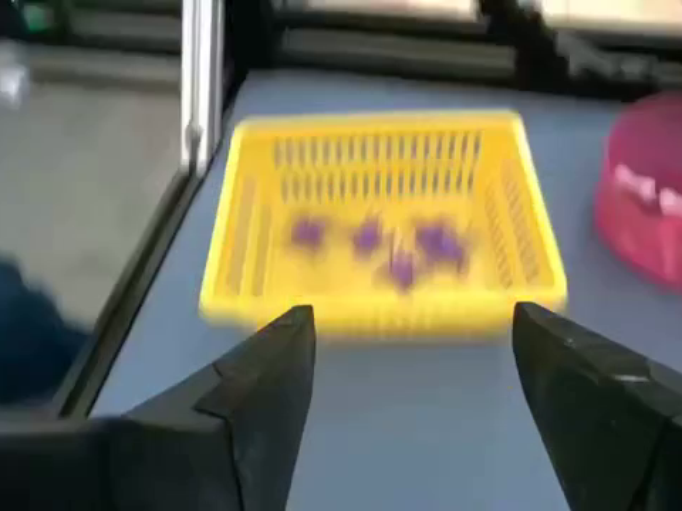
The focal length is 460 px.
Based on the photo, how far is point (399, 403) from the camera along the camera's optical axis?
0.726 feet

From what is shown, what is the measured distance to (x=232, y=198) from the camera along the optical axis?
0.231 metres

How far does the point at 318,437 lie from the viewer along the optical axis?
0.216m

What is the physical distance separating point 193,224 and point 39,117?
1513mm

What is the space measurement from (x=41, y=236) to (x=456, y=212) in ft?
3.908

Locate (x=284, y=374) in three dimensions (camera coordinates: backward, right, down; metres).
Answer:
(-0.081, -0.010, 0.021)

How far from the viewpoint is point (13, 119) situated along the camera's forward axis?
1481mm

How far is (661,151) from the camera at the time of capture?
0.879ft

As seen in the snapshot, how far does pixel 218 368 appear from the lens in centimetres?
7.5

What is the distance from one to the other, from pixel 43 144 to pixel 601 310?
1584mm

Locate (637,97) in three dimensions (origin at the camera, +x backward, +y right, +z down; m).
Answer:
(-0.311, 0.210, -0.112)

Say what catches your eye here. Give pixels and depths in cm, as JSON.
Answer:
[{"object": "yellow basket", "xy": [246, 213], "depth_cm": 24.5}]

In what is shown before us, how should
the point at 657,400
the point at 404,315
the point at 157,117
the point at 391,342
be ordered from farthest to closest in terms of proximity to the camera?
the point at 157,117
the point at 391,342
the point at 404,315
the point at 657,400

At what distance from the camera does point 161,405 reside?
0.064m

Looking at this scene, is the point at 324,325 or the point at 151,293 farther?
the point at 151,293

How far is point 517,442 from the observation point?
0.207m

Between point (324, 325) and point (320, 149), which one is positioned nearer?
point (324, 325)

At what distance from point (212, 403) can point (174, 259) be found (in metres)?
0.231
